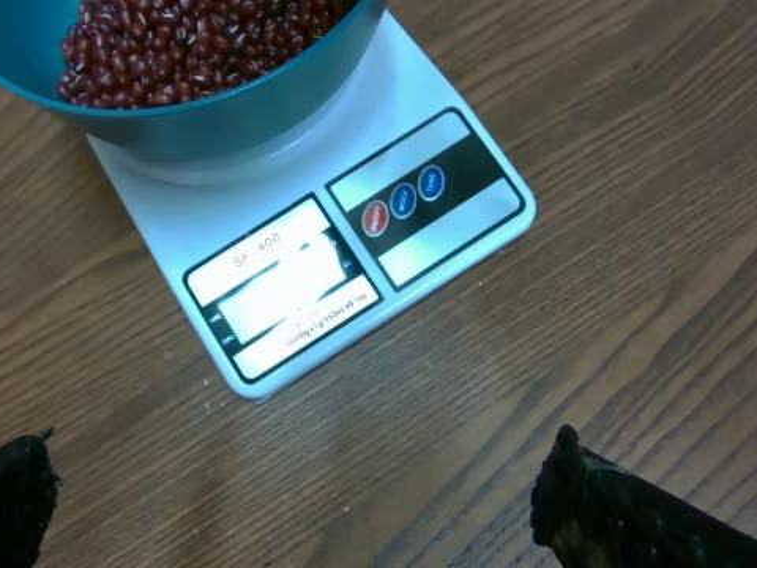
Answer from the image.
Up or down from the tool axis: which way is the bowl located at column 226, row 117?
Go up.
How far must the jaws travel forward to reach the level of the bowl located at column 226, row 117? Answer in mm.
Roughly 95 millimetres.
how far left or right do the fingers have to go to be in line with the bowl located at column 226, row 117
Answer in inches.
I'd say 0.9 inches left.
